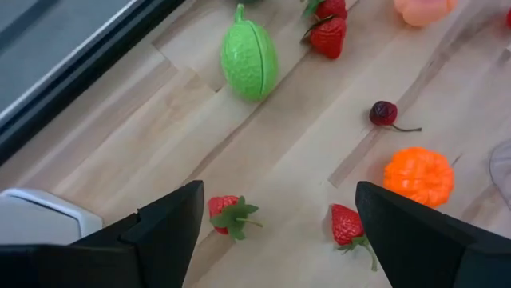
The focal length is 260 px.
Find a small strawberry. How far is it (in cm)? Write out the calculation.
Position in the image: (229, 210)
Endpoints: (231, 196), (238, 239)
Apparent size = sqrt((238 - 231)^2 + (239 - 196)^2) = 44 px
Physical size ≈ 3.5 cm
Depth = focal length * physical size / apparent size = 260 * 3.5 / 44 = 20.7 cm
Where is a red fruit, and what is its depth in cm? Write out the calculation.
Position in the image: (329, 29)
Endpoints: (310, 32), (343, 39)
Apparent size = sqrt((343 - 310)^2 + (39 - 32)^2) = 34 px
Physical size ≈ 3.1 cm
Depth = focal length * physical size / apparent size = 260 * 3.1 / 34 = 23.7 cm
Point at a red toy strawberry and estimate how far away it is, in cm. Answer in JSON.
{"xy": [350, 237], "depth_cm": 20.1}
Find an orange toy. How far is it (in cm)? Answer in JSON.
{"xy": [419, 174], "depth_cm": 20.0}
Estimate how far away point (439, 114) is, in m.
0.246
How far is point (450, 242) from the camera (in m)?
0.061
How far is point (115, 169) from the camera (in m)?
0.241
